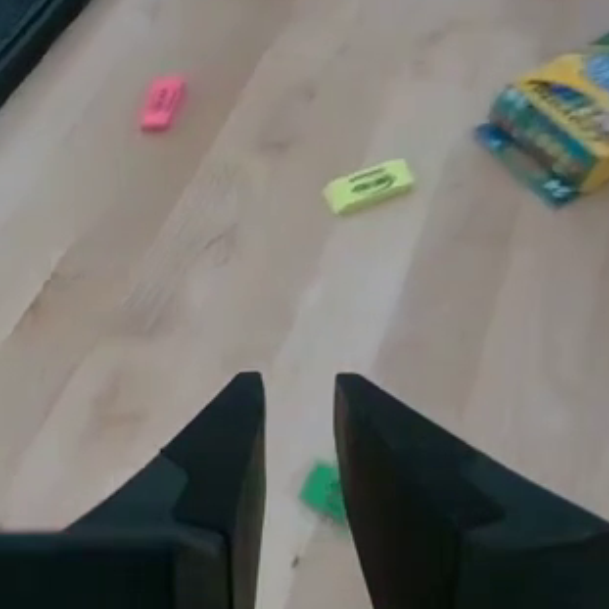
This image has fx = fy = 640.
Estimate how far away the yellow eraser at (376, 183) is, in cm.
37.2
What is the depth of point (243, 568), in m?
0.074
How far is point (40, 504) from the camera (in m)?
0.295
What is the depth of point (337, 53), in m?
0.434
